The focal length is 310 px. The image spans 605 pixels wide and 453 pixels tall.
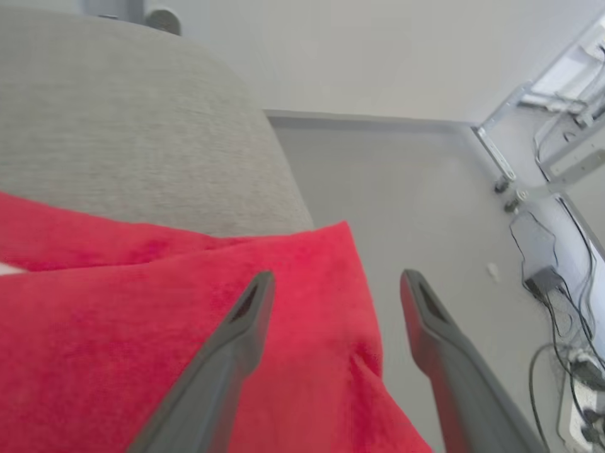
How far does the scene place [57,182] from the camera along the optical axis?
0.199 meters

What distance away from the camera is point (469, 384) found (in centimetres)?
6.1

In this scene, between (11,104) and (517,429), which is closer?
(517,429)

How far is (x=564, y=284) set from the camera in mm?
786

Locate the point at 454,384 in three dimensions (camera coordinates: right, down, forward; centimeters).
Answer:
(3.2, 3.3, 6.2)

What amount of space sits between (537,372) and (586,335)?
0.821 ft

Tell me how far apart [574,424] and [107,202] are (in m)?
0.900

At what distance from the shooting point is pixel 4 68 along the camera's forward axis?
0.745ft

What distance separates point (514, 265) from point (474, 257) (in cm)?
14.0

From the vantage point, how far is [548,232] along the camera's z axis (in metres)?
0.877

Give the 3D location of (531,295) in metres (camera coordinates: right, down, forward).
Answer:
(0.580, 0.176, 0.736)

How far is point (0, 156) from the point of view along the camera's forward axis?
192mm

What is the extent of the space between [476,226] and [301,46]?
61.7 cm

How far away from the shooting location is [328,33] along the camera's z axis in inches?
21.71

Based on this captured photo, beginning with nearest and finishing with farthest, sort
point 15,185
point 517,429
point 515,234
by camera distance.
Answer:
point 517,429, point 15,185, point 515,234

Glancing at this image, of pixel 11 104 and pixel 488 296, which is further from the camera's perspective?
pixel 488 296

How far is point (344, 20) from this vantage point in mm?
543

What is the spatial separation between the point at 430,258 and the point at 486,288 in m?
0.160

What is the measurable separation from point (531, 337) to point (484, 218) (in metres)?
0.320

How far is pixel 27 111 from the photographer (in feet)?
0.704

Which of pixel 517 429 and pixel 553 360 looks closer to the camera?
pixel 517 429

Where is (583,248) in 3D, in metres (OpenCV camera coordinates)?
(0.888, 0.069, 0.897)

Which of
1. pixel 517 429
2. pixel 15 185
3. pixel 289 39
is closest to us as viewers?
pixel 517 429
